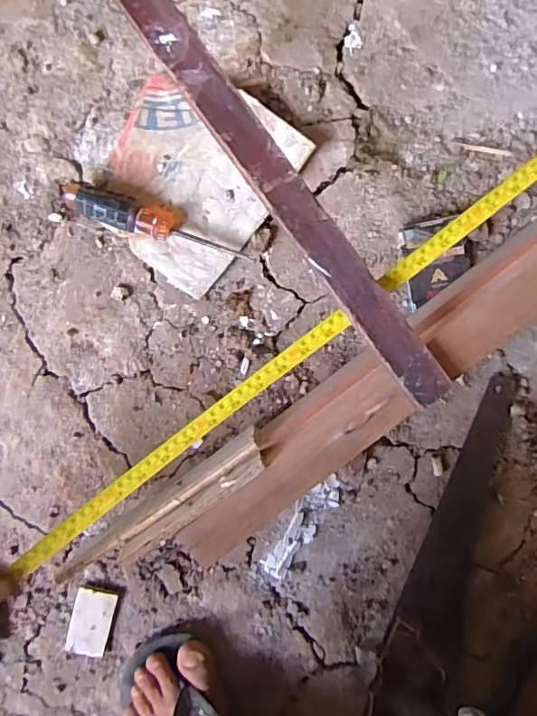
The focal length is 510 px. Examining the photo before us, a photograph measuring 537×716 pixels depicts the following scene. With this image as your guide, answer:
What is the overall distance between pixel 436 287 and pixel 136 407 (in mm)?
350

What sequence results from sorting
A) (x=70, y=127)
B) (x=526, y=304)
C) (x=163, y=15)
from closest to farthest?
(x=163, y=15)
(x=526, y=304)
(x=70, y=127)

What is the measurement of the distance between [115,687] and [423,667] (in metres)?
0.341

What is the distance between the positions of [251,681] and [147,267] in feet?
1.544

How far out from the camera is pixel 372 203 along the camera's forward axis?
0.555 m

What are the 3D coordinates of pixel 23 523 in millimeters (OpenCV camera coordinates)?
(-268, 182, 564)

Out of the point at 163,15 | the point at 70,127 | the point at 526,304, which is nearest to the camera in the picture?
the point at 163,15

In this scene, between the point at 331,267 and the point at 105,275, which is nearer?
the point at 331,267

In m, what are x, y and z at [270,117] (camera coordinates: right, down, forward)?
(0.002, -0.243, 0.519)

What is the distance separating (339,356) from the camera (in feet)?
1.862

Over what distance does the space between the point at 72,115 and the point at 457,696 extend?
2.450 feet

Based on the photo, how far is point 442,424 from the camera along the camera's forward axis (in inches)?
22.60

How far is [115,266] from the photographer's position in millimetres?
546

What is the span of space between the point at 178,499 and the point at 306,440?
134mm

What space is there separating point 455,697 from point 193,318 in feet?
1.639

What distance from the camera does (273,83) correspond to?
534 mm

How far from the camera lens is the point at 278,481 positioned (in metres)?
0.452

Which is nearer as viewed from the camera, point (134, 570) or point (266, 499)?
point (266, 499)

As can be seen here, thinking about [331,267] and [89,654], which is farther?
[89,654]

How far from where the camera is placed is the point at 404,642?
56.3 cm

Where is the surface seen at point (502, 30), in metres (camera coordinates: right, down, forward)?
(0.250, -0.350, 0.550)

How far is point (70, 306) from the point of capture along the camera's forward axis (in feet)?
1.780

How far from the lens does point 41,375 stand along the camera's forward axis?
551 mm
